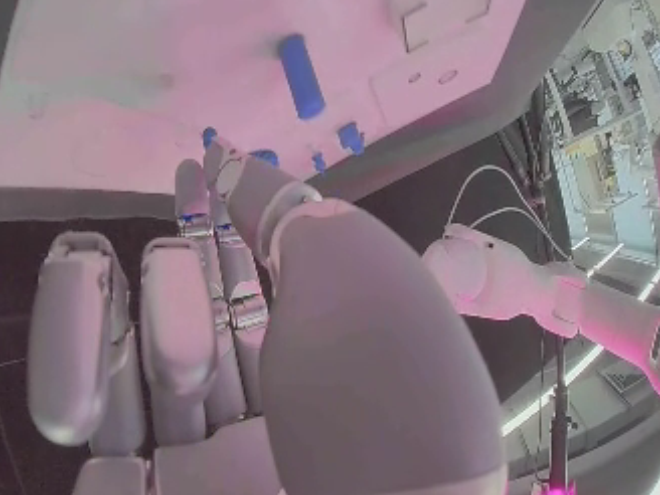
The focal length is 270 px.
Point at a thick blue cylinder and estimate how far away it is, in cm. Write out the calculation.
Position in the image: (308, 101)
Edge pixels: (289, 37), (313, 116)
Size in the image = √((313 - 289)² + (116 - 37)²) = 83 px
True size ≈ 4.5 cm
Depth = focal length × true size / size in the image = 270 × 4.5 / 83 = 14.6 cm
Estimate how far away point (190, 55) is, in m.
0.135
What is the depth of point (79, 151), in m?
0.163
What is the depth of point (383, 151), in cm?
44.5
